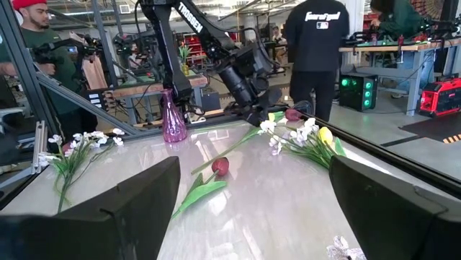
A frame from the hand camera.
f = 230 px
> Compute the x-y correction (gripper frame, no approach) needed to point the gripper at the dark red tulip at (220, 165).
left: 3.0 cm, then down: 16.9 cm
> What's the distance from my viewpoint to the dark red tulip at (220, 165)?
45.2 cm
